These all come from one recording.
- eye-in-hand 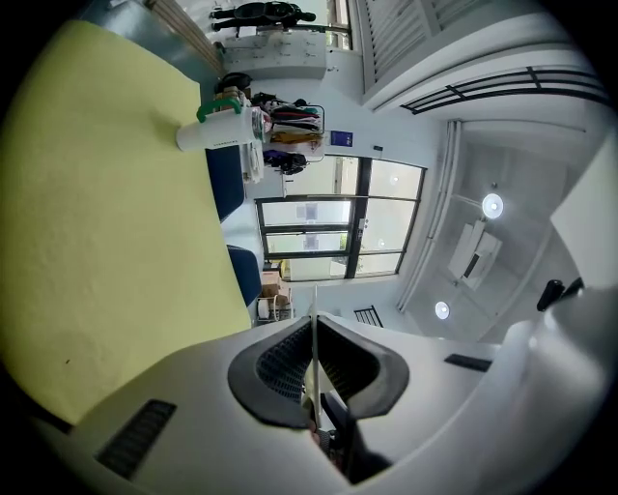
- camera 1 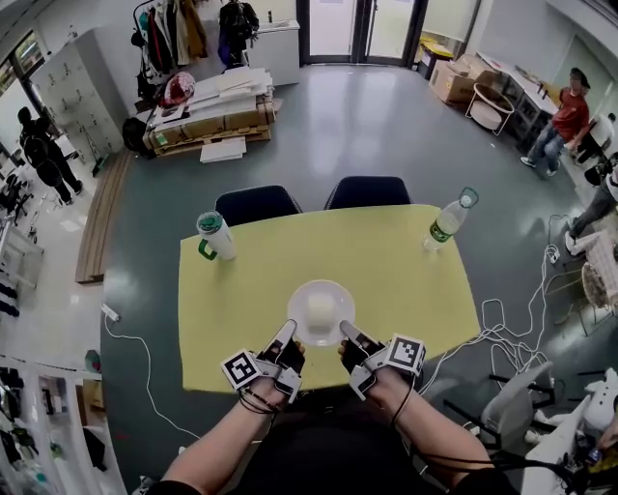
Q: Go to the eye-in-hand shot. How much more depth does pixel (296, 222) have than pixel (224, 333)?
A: It's 10.4 ft deeper.
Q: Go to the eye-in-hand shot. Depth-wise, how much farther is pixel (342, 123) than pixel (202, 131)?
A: By about 7.0 ft.
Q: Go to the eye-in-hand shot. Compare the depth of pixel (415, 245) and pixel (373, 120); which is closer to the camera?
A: Pixel (373, 120), it seems.
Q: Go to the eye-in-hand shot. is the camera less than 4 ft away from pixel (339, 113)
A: no
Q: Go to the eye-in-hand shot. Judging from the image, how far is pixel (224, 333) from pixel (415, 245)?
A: Close to 16.8 ft.
